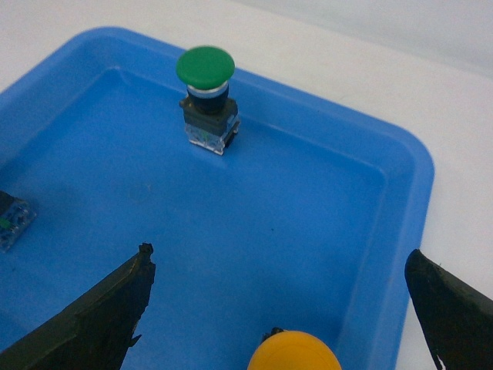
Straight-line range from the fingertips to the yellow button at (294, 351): 4.1 cm.
